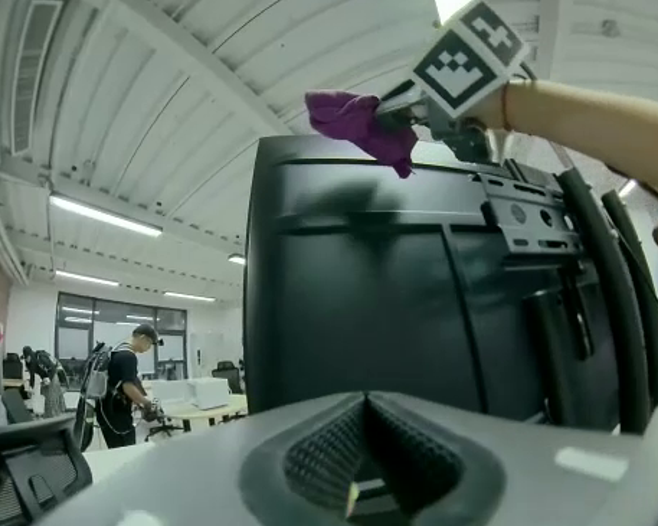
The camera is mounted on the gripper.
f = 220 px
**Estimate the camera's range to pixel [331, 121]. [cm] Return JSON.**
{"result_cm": 28}

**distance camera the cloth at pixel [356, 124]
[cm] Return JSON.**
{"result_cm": 27}

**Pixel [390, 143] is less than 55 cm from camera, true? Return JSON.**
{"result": true}

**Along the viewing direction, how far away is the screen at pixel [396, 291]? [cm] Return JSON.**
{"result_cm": 26}

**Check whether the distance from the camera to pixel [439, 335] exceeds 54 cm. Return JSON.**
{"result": false}

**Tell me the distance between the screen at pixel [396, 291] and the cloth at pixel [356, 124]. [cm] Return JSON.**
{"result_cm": 23}

